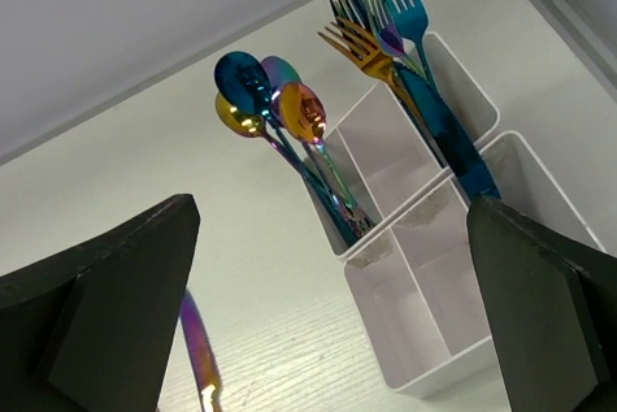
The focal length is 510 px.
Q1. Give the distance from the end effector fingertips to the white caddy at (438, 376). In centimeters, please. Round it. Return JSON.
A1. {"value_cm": 23}

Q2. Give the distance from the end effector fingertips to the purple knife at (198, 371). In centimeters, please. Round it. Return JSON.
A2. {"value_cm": 36}

